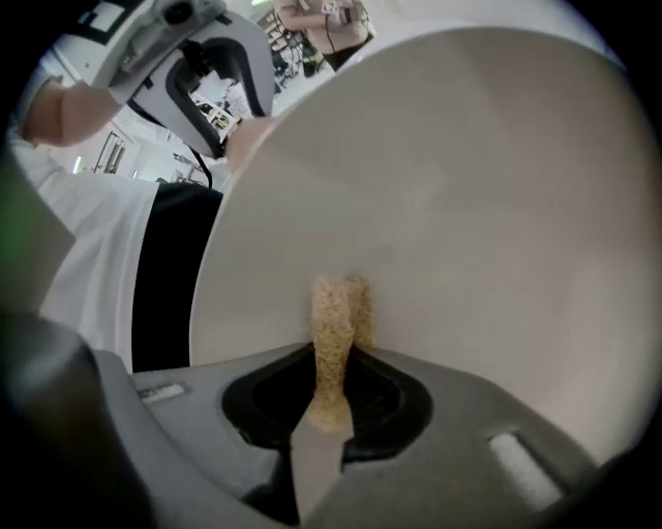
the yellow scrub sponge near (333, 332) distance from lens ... 9.7 cm
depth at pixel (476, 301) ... 7.4 cm
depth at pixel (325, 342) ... 9.5 cm
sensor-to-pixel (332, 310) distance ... 10.1 cm
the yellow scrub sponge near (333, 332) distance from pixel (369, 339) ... 3.3 cm
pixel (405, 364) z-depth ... 6.4 cm
